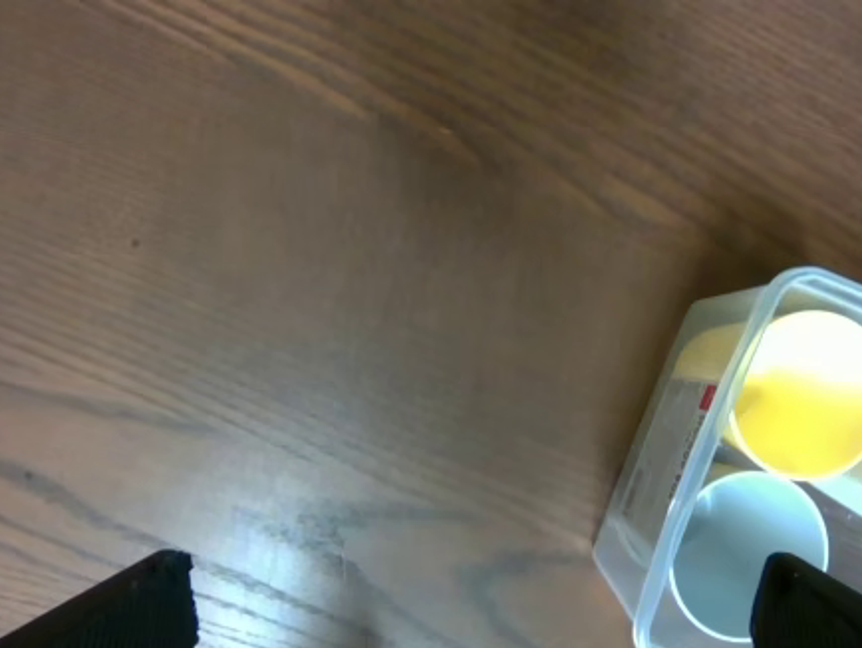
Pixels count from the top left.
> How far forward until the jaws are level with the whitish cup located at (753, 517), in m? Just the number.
0.16
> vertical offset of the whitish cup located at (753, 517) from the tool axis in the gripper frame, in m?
down 0.12
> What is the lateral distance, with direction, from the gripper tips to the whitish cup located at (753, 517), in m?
right 0.13
